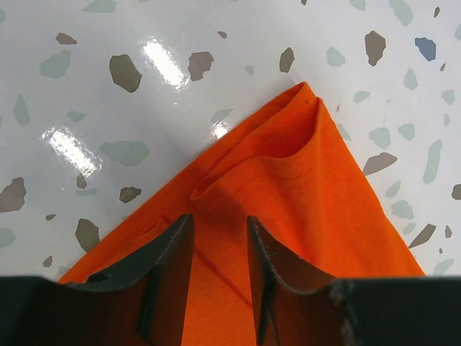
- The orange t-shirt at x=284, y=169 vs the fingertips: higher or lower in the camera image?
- Higher
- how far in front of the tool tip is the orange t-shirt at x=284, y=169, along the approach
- Approx. 27 millimetres
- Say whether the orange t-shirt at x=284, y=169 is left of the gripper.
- No
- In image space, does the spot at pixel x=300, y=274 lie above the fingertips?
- No
